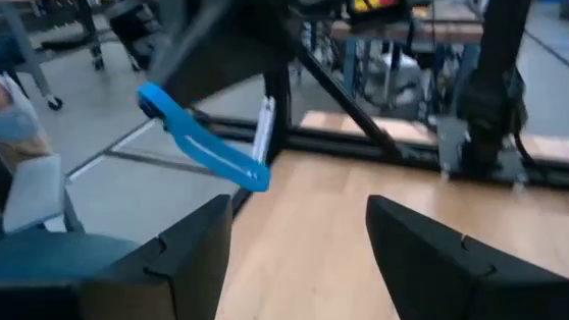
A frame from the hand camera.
Q: Where along the depth axis is pixel (x=64, y=70), counting from the camera? Measure in inches. Number only.
A: 161.4
Q: Where along the depth axis is pixel (x=399, y=287), counting from the camera? Measure in inches. Number only.
A: 3.5
Q: Where along the depth axis is pixel (x=206, y=97), counting from the camera? Measure in inches. Number only.
A: 5.9
